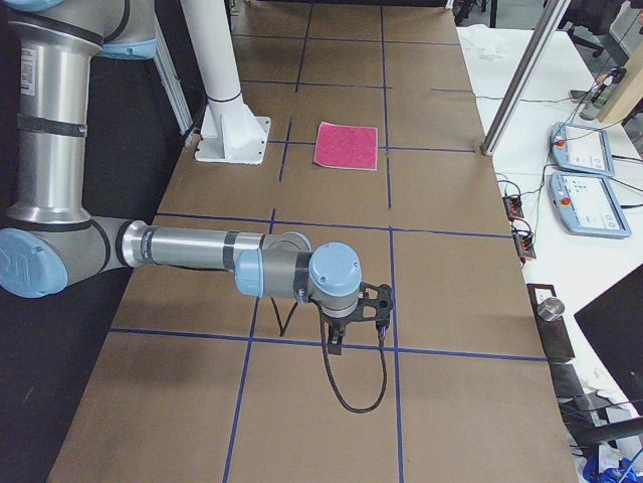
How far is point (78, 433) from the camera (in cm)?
89.1
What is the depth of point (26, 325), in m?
0.84
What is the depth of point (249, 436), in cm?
88.7
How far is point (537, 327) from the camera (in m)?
1.04
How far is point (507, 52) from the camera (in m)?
2.06
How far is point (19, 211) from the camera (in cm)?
56.8
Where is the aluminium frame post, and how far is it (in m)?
(549, 15), 1.025 m
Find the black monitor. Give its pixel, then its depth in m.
(612, 323), 0.885 m
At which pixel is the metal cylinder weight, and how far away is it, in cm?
(550, 309), 108.1 cm
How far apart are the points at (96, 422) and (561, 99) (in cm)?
224.0
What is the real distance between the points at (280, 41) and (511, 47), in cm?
128.8
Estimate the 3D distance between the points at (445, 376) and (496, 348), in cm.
17.0
